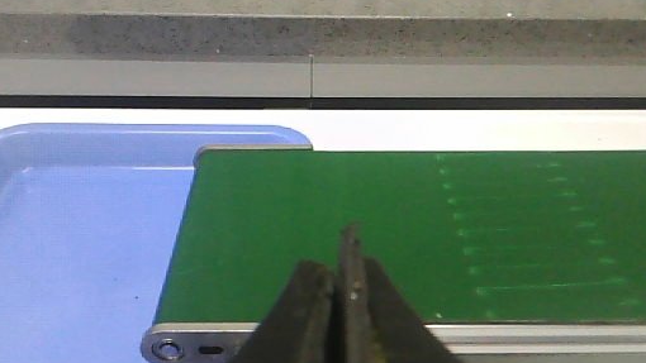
In the left-right direction, the blue tray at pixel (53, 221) is displaced from the claw by 8 inches left.
The blue tray lies ahead of the gripper tips, along the gripper axis, by 12 inches.
